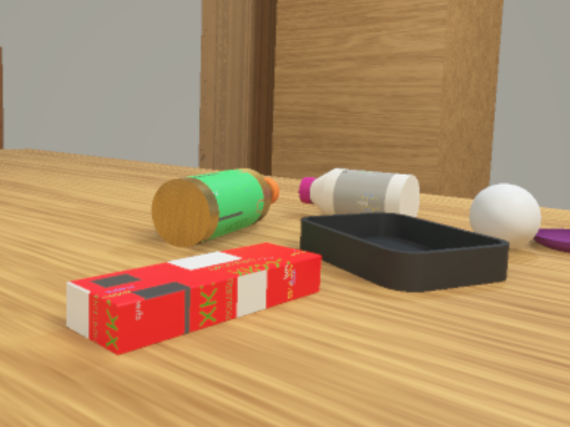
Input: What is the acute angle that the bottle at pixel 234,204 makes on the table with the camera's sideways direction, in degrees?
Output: approx. 67°
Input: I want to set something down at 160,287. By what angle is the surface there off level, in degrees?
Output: approx. 2°
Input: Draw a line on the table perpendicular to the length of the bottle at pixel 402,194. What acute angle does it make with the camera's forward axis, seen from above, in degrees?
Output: approx. 33°
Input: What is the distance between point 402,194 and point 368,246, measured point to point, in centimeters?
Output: approx. 18.5 cm
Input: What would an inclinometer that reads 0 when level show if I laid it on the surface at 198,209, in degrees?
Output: approx. 90°
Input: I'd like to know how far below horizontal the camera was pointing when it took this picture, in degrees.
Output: approx. 10°
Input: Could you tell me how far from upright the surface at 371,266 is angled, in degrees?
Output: approx. 0°
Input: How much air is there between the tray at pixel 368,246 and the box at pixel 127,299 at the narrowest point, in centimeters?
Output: approx. 4.6 cm
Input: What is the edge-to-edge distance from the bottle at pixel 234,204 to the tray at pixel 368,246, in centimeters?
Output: approx. 5.6 cm
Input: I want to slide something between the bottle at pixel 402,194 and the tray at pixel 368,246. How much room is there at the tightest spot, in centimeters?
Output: approx. 3.8 cm
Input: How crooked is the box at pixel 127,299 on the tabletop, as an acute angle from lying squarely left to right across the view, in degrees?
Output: approx. 49°
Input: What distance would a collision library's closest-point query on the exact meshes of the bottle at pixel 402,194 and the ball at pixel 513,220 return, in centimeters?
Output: approx. 6.5 cm
